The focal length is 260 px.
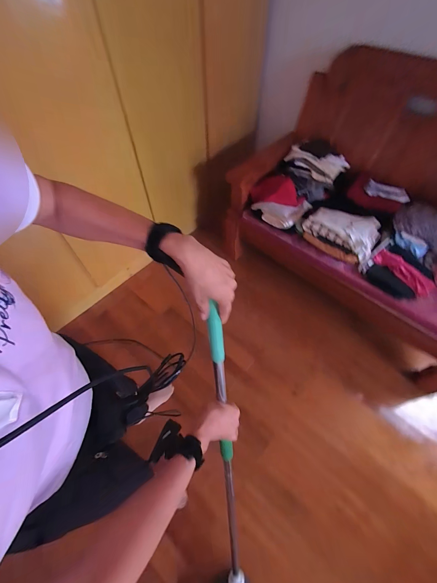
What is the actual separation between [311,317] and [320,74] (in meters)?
1.259

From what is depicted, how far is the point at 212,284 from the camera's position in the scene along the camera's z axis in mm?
378

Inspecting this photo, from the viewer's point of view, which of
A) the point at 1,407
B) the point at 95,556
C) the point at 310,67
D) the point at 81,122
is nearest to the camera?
the point at 1,407

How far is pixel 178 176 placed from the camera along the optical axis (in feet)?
3.384

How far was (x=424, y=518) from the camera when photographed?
3.606 feet

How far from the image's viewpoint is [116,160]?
933 millimetres

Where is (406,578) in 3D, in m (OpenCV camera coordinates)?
(0.708, 1.080, 0.964)

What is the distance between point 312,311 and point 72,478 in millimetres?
1290

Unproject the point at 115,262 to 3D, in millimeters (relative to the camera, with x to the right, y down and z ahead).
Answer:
(-625, -176, 1549)

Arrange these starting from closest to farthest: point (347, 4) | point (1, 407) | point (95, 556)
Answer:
point (1, 407) → point (95, 556) → point (347, 4)

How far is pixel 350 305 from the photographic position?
4.587 feet

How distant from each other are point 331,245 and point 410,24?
947 millimetres

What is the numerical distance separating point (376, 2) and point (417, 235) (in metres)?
0.971

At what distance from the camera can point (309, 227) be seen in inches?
48.90

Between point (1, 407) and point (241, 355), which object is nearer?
point (1, 407)

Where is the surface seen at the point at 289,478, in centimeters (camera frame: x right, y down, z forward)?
(30.9, 80.7, 111.0)

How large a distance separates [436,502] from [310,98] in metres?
2.092

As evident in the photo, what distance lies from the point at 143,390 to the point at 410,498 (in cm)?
137.1

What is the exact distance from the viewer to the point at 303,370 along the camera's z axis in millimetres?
1364

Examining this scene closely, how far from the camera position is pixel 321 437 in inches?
47.13

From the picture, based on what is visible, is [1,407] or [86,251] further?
[86,251]

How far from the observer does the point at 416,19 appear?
1062 mm

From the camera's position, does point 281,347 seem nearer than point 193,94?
No
